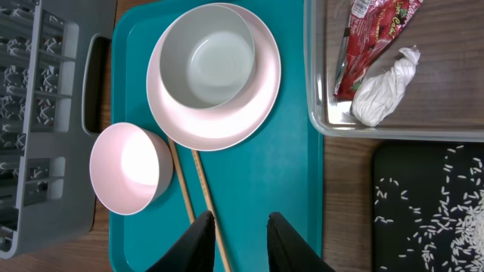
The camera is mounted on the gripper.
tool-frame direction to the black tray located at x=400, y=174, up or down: down
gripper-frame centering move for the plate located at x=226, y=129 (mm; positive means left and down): [+18, +53]
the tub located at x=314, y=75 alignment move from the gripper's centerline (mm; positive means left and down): [-58, -33]
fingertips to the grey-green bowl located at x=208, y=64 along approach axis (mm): 260
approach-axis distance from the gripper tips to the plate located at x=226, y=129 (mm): 216
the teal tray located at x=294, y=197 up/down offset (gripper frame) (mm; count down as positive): +116
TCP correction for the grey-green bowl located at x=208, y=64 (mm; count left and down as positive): [+43, -21]
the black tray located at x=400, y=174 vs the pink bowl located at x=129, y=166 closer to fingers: black tray
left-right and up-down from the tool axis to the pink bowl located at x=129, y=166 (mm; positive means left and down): [+166, +124]
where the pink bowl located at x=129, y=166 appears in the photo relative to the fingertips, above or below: above
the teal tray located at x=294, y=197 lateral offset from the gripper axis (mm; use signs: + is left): -63
